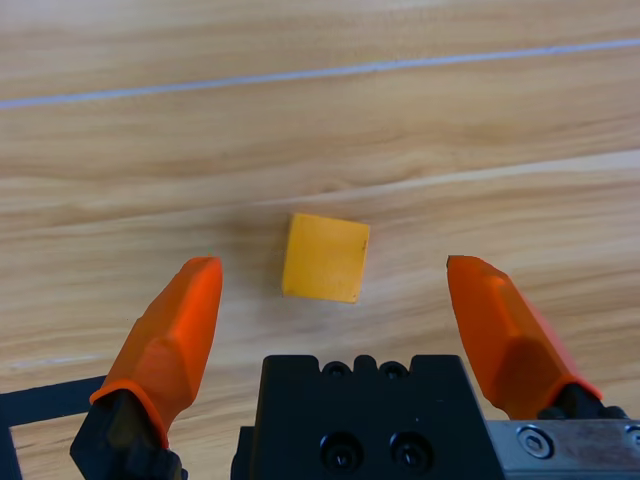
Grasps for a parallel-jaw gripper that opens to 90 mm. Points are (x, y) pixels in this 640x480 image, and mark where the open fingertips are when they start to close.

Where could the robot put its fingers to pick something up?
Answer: [[263, 244], [371, 259]]

